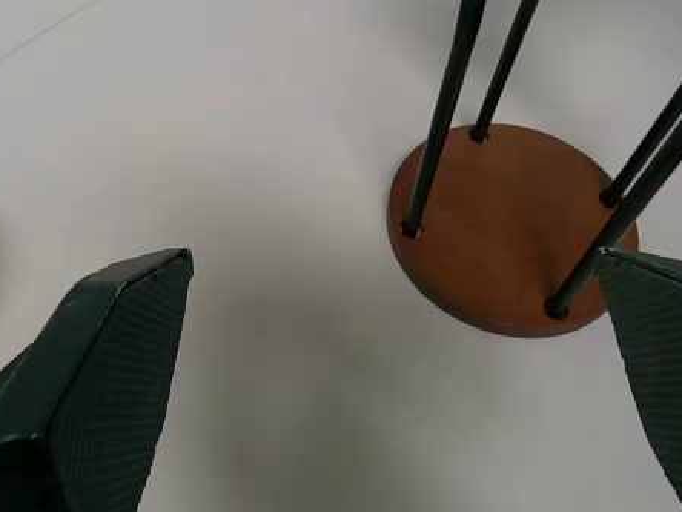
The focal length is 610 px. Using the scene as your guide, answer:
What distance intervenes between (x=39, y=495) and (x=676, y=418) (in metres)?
0.08

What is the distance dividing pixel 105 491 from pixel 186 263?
1.64 inches

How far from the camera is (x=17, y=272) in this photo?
23.8cm

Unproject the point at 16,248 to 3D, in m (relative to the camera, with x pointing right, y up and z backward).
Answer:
(-0.133, 0.003, -0.244)

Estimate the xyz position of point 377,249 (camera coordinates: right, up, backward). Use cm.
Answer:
(1.5, 0.3, -25.0)

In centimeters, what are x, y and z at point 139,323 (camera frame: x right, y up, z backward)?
(-2.7, -0.9, -8.0)

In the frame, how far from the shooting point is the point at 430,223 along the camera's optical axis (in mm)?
246

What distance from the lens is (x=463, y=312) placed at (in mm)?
226

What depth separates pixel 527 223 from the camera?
0.25 metres

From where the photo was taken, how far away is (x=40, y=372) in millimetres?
64

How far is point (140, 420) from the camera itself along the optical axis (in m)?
0.08

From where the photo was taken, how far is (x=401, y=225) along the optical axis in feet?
0.80

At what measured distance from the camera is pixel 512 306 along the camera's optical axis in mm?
226

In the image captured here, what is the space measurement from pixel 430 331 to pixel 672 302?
0.489ft

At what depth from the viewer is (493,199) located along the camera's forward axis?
255mm
